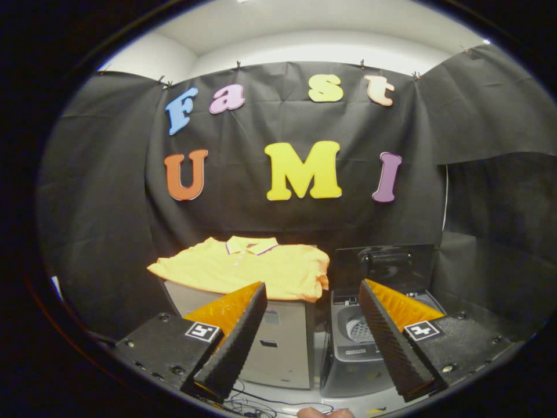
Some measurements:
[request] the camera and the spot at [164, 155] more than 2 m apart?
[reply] no
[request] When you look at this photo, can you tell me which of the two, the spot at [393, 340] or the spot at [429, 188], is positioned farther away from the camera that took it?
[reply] the spot at [429, 188]
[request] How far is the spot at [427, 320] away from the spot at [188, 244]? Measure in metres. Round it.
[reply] roughly 1.22 m
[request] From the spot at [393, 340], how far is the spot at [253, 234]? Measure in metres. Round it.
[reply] roughly 0.95 m
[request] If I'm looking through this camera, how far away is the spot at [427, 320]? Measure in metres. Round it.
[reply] roughly 0.06 m
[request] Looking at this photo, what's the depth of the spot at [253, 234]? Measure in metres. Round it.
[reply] roughly 0.98 m
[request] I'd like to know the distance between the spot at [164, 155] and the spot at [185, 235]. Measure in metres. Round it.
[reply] roughly 0.61 m
